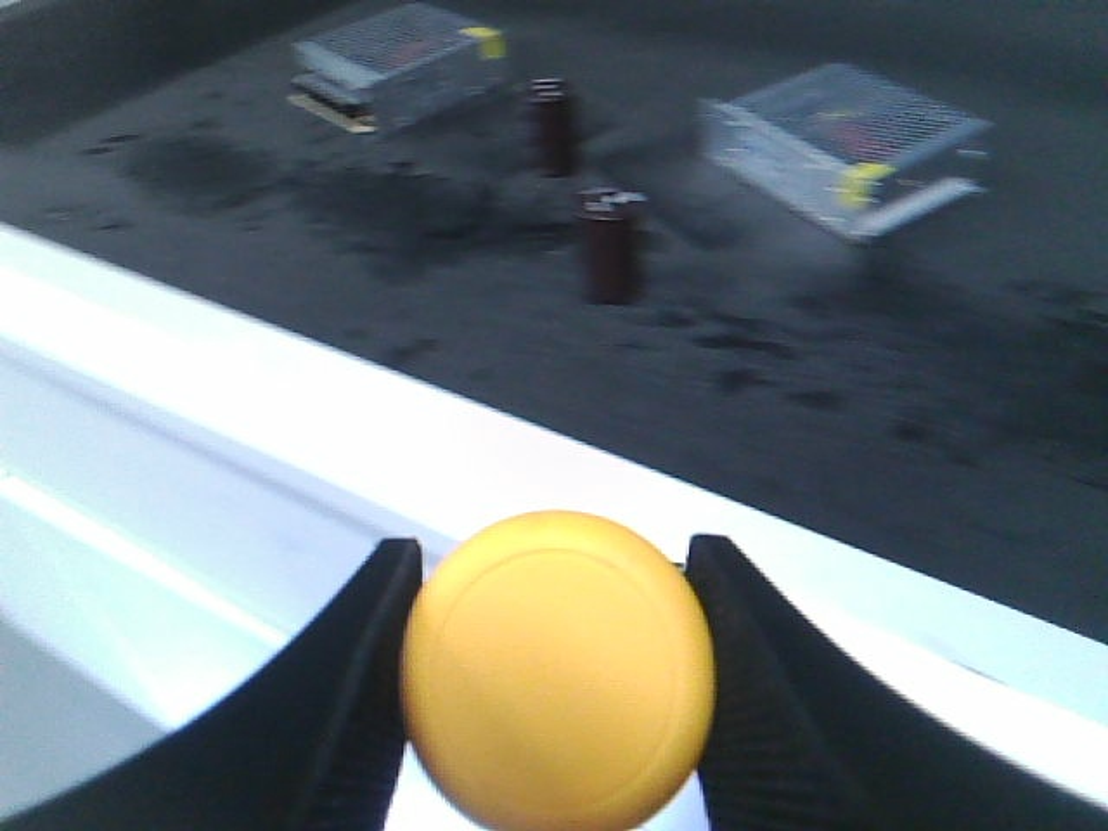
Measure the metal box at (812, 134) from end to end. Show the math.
Actual size ≈ 14.0 cm
Opposite edges: (731, 100), (958, 197)
Size in the image = sqrt((958 - 731)^2 + (197 - 100)^2) = 247 px
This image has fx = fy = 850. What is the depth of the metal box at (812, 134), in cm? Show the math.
Distance = focal length * actual size / size in the image = 850 * 14.0 / 247 = 48.2 cm
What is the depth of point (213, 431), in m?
0.352
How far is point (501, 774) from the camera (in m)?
0.092
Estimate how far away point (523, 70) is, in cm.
65.5
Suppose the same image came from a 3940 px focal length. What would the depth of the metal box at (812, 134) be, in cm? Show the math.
Distance = focal length * actual size / size in the image = 3940 * 14.0 / 247 = 223.3 cm
